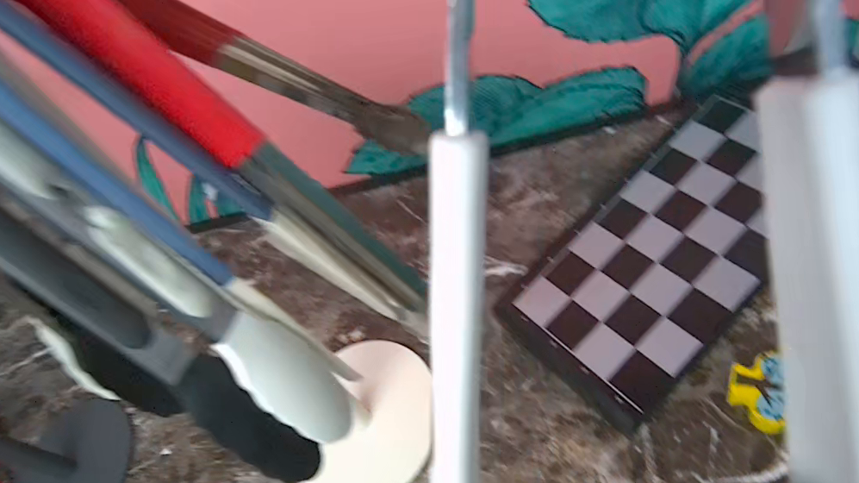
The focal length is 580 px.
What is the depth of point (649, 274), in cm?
45.2
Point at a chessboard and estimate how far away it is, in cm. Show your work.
Pixel: (644, 283)
Opposite edges: (606, 198), (734, 317)
Size in the image = √((734 - 606)² + (317 - 198)²) = 175 px
Real size ≈ 13.7 cm
Distance from the camera = focal length · real size / size in the image = 580 · 13.7 / 175 = 45.4 cm
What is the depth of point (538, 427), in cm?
45.0
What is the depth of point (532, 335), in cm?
46.0
